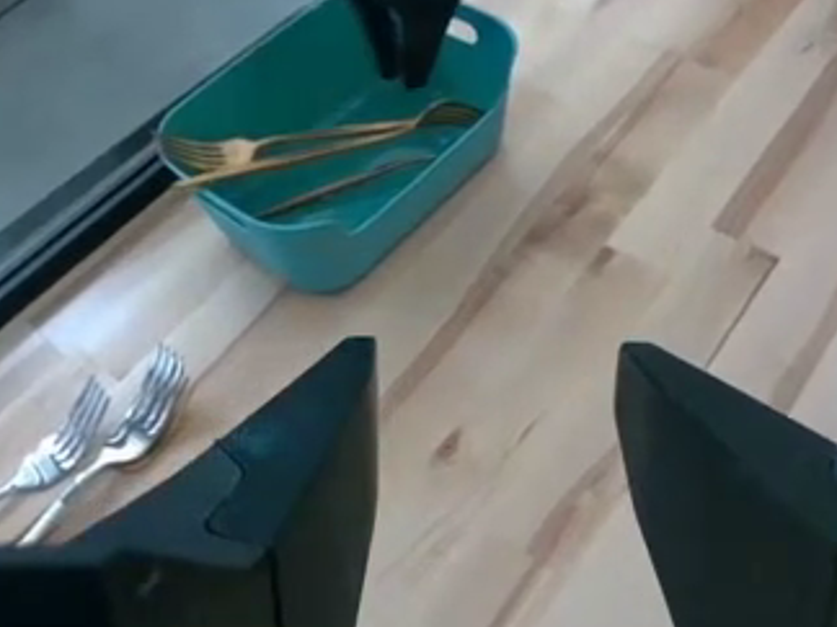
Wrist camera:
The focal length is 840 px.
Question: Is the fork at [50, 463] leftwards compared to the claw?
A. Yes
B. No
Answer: A

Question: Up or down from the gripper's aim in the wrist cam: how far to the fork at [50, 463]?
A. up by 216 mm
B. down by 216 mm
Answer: B

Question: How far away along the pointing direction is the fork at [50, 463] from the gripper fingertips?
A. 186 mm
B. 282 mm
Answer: B

